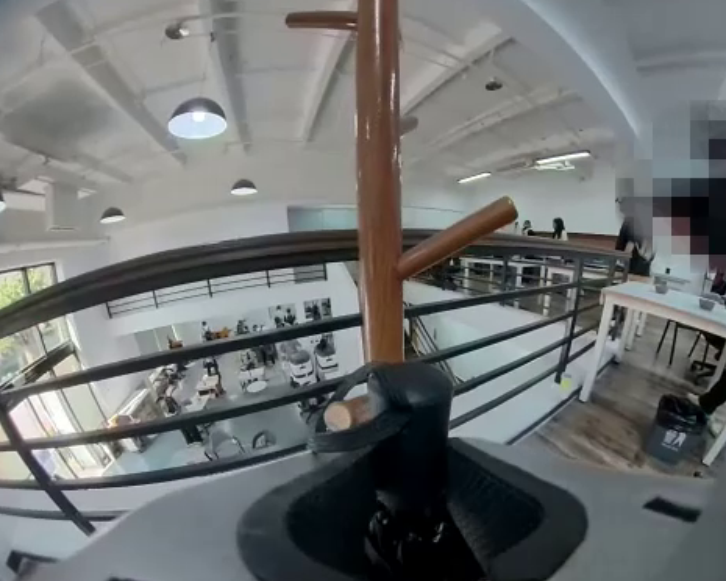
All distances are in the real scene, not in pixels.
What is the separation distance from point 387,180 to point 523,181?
23.484 ft

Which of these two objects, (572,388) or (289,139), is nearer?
(572,388)

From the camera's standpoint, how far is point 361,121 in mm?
155

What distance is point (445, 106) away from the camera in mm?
3748

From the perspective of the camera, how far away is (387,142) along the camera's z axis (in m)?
0.15

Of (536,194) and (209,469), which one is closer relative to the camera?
(209,469)

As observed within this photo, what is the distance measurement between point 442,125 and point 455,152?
1193 mm

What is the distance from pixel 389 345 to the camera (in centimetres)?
17.8

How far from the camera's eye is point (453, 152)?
17.789 feet

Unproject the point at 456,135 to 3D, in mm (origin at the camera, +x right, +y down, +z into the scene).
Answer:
(1902, -3491, 4537)

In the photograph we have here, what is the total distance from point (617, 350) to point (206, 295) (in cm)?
759.5

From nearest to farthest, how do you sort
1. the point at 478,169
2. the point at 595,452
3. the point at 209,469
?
1. the point at 209,469
2. the point at 595,452
3. the point at 478,169

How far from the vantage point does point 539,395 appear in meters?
1.08

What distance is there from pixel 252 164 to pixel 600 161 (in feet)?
25.45

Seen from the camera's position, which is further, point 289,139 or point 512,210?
point 289,139

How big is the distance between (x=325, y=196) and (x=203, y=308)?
4.19m

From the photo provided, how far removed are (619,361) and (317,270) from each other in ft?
21.53

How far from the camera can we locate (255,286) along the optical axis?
238.37 inches

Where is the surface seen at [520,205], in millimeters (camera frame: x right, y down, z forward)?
(4124, -2451, 5406)

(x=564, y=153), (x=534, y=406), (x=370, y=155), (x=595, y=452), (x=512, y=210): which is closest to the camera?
(x=512, y=210)

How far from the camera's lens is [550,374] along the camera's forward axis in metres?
1.10

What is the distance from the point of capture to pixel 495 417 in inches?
38.88

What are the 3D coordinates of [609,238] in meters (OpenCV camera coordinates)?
(5.350, -1.417, 3.553)
